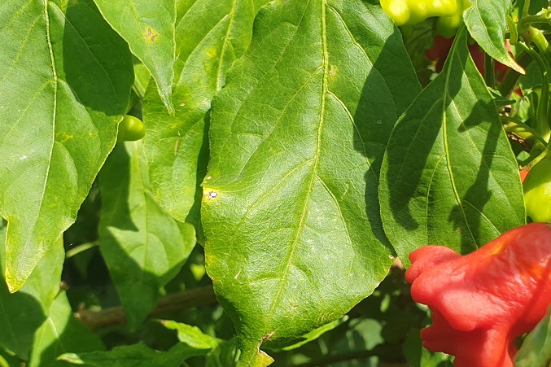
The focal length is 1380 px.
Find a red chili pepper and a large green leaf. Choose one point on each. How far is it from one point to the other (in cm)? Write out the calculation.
Red chili pepper: pixel (490, 299), depth ≈ 41.3 cm
Large green leaf: pixel (450, 166), depth ≈ 47.1 cm
Gap across the image ≈ 4.3 cm
Depth gap = 47.1 - 41.3 = 5.8 cm
Total distance = √(gap across the image² + depth gap²) = √(4.3² + 5.8²) = 7.2 cm
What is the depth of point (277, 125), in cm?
48.1
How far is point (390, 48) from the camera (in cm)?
48.9
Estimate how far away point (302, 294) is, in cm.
45.6
